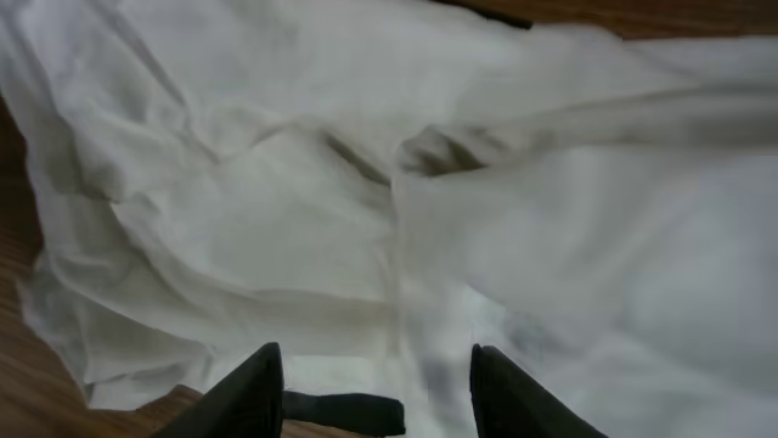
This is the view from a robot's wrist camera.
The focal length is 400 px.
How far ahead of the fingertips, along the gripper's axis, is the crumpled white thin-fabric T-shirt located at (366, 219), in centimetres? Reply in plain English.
The remaining forward travel before the fingers are even with the crumpled white thin-fabric T-shirt located at (366, 219) is 7.0 centimetres.
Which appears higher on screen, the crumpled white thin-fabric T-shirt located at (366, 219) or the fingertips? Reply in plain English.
The crumpled white thin-fabric T-shirt located at (366, 219) is higher in the photo.
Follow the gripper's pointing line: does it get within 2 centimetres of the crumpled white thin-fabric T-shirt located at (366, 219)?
yep
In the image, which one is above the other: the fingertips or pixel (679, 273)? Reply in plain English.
In the image, pixel (679, 273) is above the fingertips.
